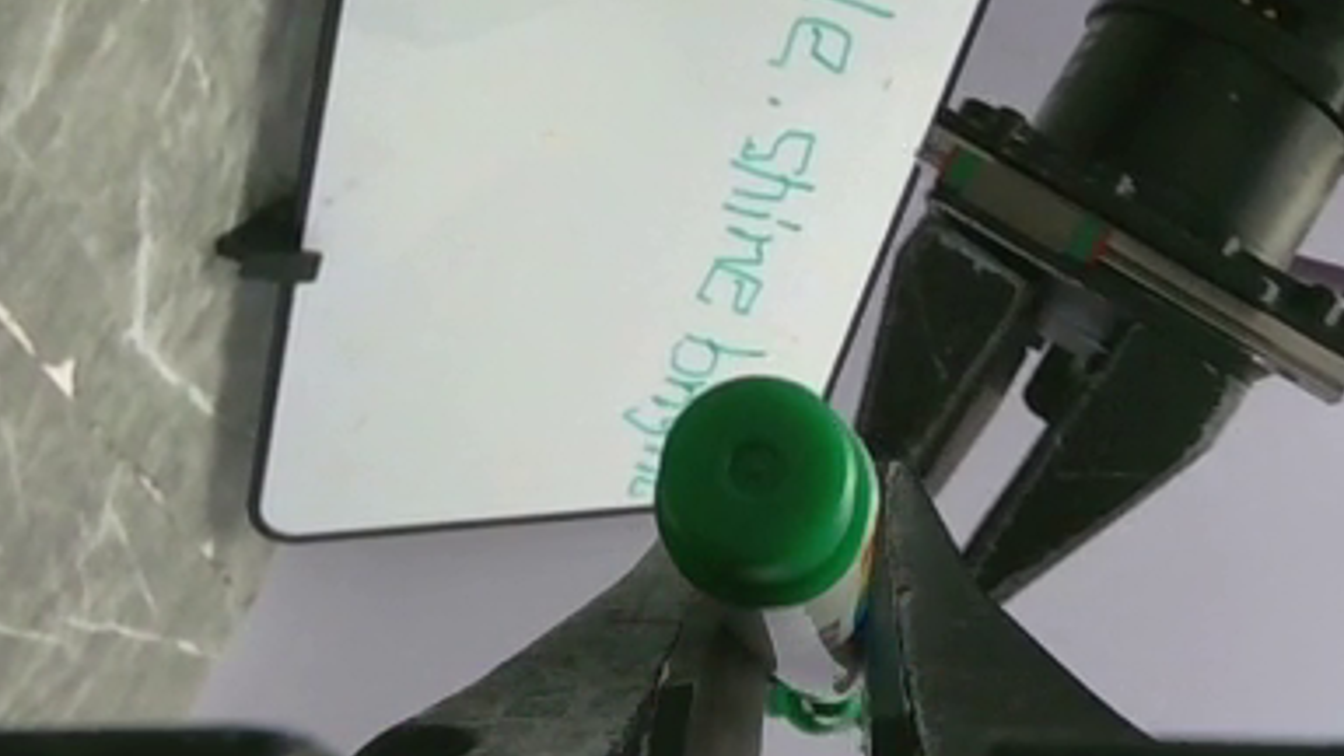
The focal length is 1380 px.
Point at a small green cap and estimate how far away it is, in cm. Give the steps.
Pixel: (768, 498)
Endpoints: (766, 379), (766, 607)
Size in the image = 607 - 379 = 228 px
True size ≈ 1.7 cm
Distance = focal length * true size / size in the image = 1380 * 1.7 / 228 = 10.3 cm
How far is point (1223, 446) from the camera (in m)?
0.869
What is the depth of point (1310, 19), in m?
0.243
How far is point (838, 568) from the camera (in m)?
0.103
